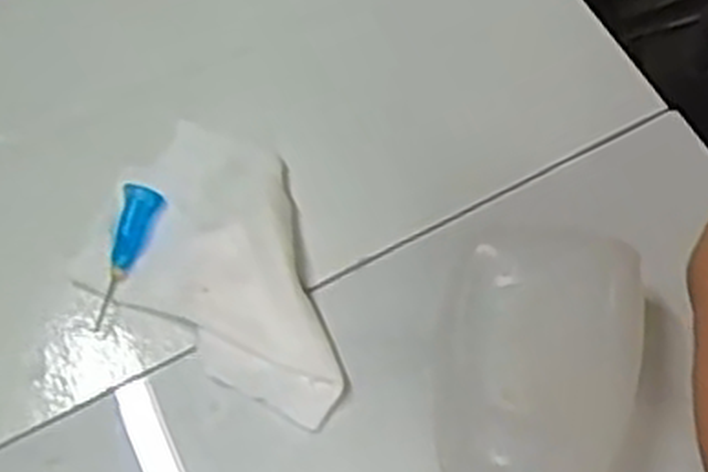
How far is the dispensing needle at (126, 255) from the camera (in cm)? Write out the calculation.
Edges: (131, 182), (100, 329)
True size ≈ 3.0 cm
Size in pixels = sqrt((131 - 100)^2 + (329 - 182)^2) = 150 px
Focal length ≈ 1090 px
Distance from the camera = focal length * true size / size in pixels = 1090 * 3.0 / 150 = 21.8 cm
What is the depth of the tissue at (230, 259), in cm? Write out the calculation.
Edges: (183, 124), (316, 429)
True size ≈ 6.5 cm
Size in pixels = sqrt((316 - 183)^2 + (429 - 124)^2) = 333 px
Distance from the camera = focal length * true size / size in pixels = 1090 * 6.5 / 333 = 21.3 cm
